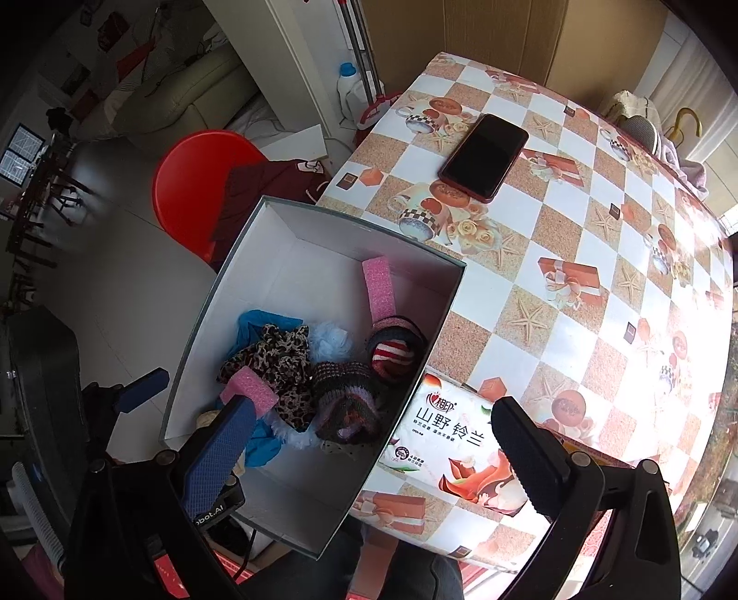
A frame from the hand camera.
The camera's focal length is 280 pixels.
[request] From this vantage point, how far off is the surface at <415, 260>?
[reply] 0.245 m
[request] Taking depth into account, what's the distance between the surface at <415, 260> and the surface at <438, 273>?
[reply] 0.024 m
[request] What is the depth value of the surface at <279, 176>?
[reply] 0.631 m
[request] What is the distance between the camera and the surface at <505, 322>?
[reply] 0.285 m
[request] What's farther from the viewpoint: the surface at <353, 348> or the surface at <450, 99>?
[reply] the surface at <450, 99>
